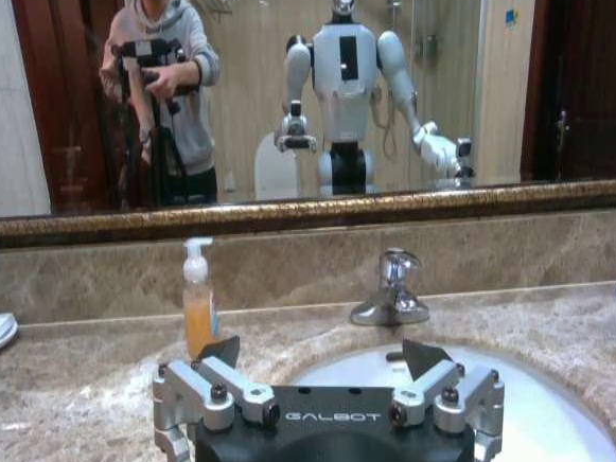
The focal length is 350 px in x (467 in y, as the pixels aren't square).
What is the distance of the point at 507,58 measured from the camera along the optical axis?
1.98m

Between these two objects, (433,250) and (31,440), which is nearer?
(31,440)

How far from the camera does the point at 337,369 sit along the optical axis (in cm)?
58.3

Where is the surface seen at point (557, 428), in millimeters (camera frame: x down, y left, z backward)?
(191, -320, -442)

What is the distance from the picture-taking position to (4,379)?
52.6 centimetres

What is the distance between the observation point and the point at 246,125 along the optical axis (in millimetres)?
2485

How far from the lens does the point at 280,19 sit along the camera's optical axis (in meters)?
2.32

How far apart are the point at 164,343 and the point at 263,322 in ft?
0.61

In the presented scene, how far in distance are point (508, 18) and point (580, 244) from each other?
161.4 centimetres

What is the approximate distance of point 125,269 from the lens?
64.9 centimetres

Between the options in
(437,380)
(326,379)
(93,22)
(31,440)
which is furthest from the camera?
(93,22)

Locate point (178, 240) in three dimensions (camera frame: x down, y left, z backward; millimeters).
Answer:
(13, 243, -642)

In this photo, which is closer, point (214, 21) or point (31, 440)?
point (31, 440)

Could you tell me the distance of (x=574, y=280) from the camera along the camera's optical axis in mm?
759

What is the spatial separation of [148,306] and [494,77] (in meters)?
2.19

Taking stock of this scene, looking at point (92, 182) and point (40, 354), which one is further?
point (92, 182)

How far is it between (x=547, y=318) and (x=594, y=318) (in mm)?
83

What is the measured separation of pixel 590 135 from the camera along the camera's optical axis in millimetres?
1596

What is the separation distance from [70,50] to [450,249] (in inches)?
71.28

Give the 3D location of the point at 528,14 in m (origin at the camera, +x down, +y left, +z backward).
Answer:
(-0.852, -1.155, -1.814)

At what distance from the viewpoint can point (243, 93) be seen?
2425 millimetres

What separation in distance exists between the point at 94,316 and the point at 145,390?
0.26 m

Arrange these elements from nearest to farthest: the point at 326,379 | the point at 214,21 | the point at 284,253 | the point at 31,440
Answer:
the point at 31,440 < the point at 326,379 < the point at 284,253 < the point at 214,21
